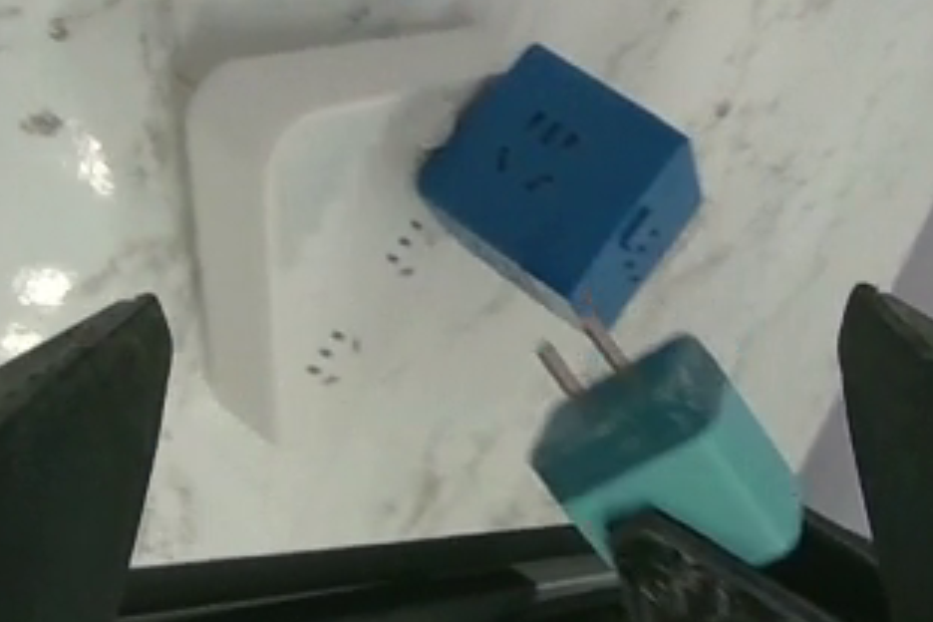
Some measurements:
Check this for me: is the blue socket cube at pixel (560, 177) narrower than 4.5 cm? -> no
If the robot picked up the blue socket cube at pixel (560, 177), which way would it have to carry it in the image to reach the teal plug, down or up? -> down
